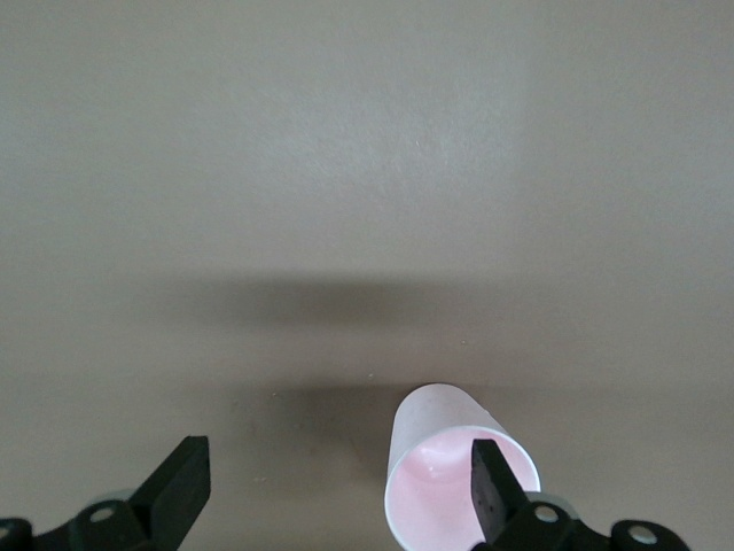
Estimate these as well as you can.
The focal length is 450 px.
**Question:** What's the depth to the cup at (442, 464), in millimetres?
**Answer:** 290 millimetres.

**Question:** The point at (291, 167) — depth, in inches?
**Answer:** 10.5 inches.

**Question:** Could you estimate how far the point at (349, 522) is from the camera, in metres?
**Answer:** 0.306 metres.

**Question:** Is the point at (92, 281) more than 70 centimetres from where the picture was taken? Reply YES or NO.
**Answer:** NO.

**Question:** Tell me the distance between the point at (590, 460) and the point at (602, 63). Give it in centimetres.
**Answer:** 25.7 centimetres.

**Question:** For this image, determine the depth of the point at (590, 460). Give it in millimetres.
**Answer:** 304 millimetres.

